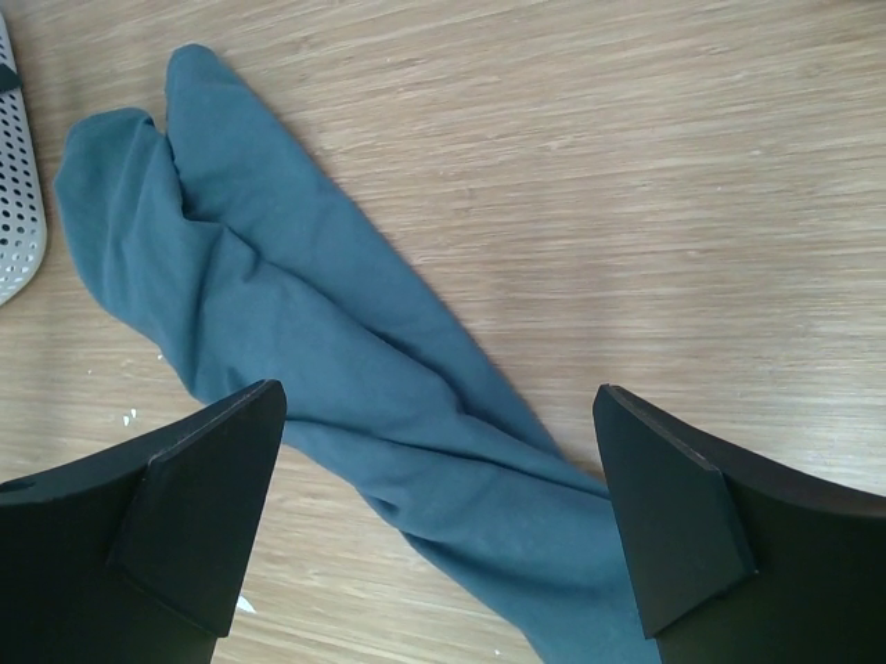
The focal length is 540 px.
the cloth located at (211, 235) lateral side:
Left.
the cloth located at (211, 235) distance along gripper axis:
19.0 cm.
